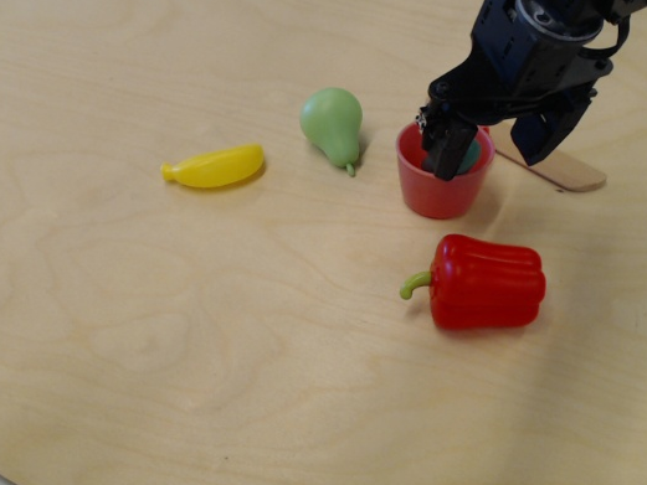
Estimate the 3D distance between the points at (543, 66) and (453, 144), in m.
0.056
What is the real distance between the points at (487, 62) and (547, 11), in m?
0.050
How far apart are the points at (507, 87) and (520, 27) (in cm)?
3.1
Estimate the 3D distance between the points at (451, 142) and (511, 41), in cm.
5.5
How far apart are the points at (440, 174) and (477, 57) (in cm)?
6.4
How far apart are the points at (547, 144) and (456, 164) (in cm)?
5.5
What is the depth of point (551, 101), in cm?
39.4
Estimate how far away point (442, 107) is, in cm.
37.7
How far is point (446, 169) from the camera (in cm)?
40.4
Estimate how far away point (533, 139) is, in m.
0.423
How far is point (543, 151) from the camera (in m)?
0.422
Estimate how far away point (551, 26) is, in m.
0.328
